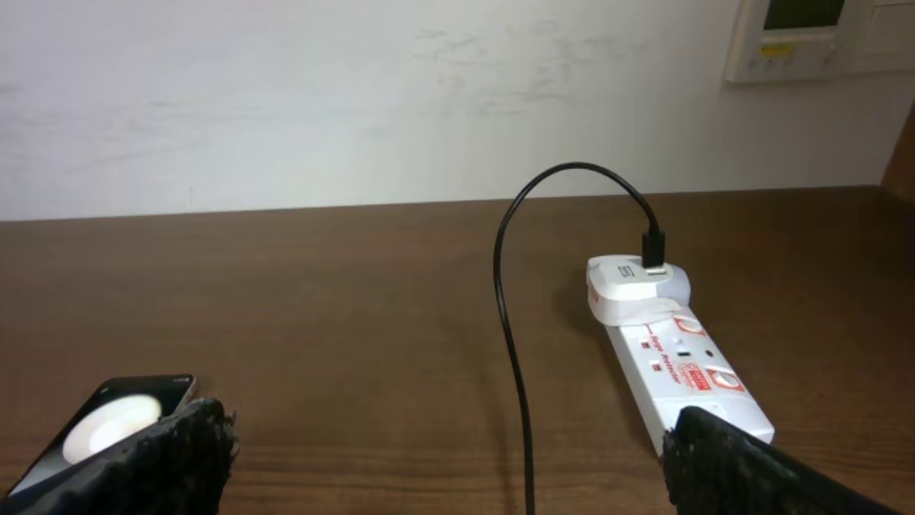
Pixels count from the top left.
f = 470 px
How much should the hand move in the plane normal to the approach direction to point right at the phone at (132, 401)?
Left: 9.0 inches, down: 6.1 inches

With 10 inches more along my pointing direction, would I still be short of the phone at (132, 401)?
No

